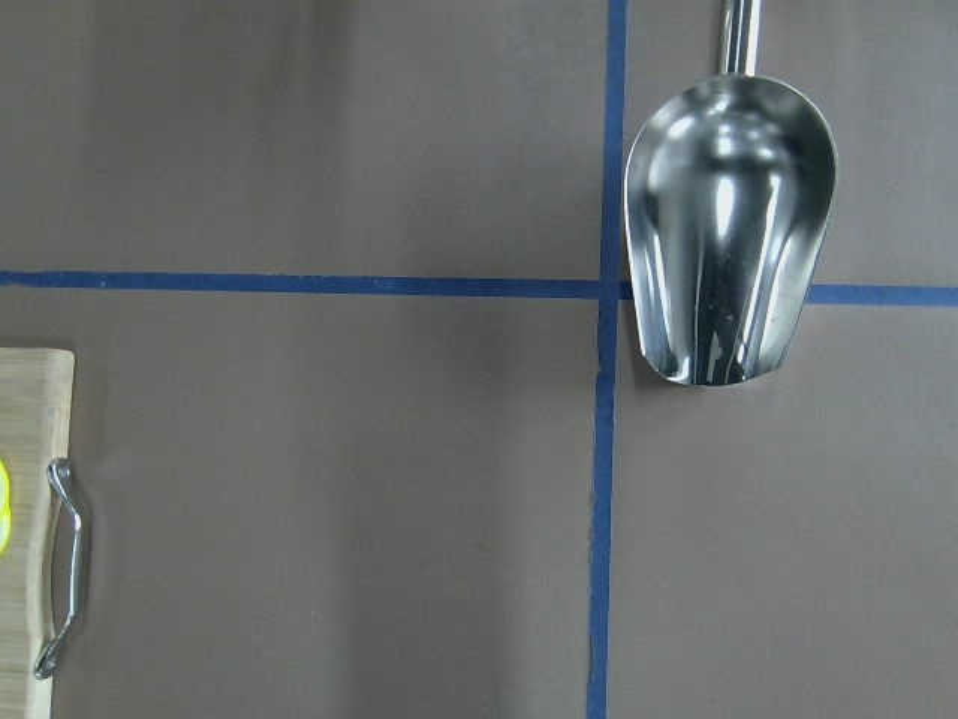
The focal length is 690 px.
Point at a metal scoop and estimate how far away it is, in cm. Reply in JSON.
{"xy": [729, 225], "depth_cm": 33.8}
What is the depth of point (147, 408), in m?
0.393
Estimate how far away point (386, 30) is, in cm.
39.5
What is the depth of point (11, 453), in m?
0.381
